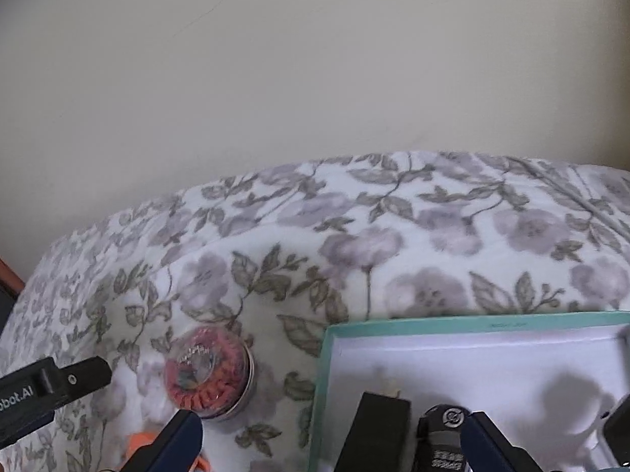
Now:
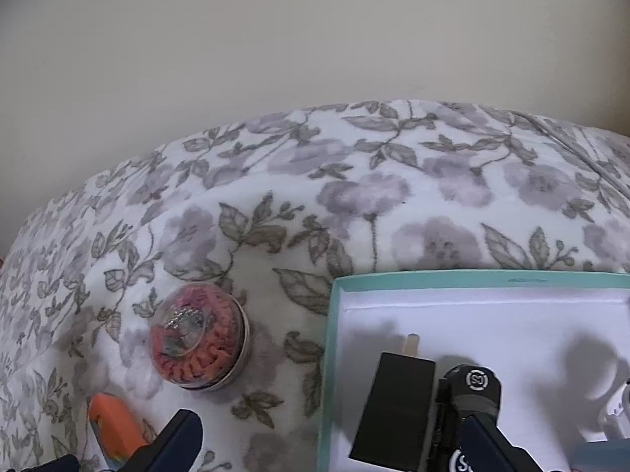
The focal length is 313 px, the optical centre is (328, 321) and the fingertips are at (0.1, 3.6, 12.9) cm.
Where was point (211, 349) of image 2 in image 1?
[219, 384]
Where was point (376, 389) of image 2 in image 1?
[356, 425]
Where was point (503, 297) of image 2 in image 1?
[487, 341]
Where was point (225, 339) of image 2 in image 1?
[232, 375]
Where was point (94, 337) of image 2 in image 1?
[113, 366]
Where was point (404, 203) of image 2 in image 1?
[398, 255]
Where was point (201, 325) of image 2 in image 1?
[211, 362]
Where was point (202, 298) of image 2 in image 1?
[214, 338]
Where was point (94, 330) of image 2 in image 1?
[114, 360]
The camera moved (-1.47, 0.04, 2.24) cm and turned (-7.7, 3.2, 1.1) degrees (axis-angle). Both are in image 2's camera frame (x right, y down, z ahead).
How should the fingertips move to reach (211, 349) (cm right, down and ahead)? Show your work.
In image 1: (219, 384)
Lens distortion: small
Without the rotation = (219, 384) rotated by (7.7, -3.2, -1.1) degrees = (202, 344)
Disparity in x = 202 - 211 = -9 px, too small to triangulate
Estimated depth ~ 18.1 cm
Right of the camera ~ -7.1 cm
Down from the camera ~ 1.7 cm
Offset = (right, down, depth) - fingertips = (-7.1, 1.7, 18.1) - (0.1, 3.6, 12.9) = (-7.2, -1.9, 5.2) cm
Would closing now pinch that exact spot? no
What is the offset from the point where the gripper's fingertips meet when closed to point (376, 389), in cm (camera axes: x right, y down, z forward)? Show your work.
In image 1: (356, 425)
Lens distortion: small
Without the rotation = (356, 425) rotated by (7.7, -3.2, -1.1) degrees = (339, 379)
Disparity in x = 339 - 376 = -37 px
Pixels from centre = 339 - 328 = 11 px
Depth = (focal length * move right - pixels from centre * move ahead) / disparity = (313 * (-1.47) - 11 * 2.24) / (-37) = (-460.11 - 24.64) / (-37) = -484.75 / (-37) = 13.1 cm
Right of the camera = (x - centre x) * depth / focal length = (376 - 328) * 13.1 / 313 = 2.0 cm
Down from the camera = (y - centre y) * depth / focal length = (389 - 321) * 13.1 / 313 = 2.8 cm
Offset = (right, down, depth) - fingertips = (2.0, 2.8, 13.1) - (0.1, 3.6, 12.9) = (1.9, -0.8, 0.2) cm
Would closing now pinch that exact spot? yes
